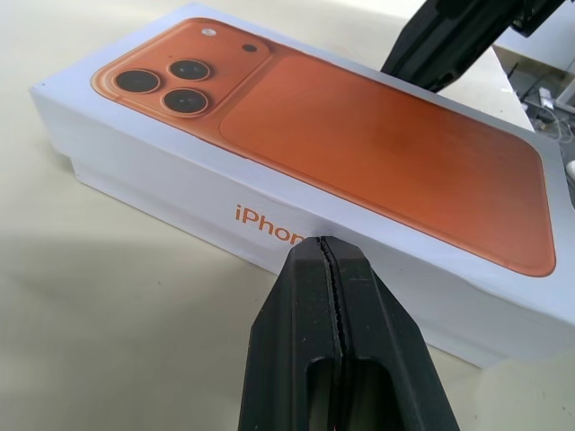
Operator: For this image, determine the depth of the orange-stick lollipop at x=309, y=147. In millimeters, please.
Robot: not in view
Operator: Locate the white box and estimate the distance from the camera (millimeters).
Robot: x=90, y=171, 135 millimeters
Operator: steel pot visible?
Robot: no
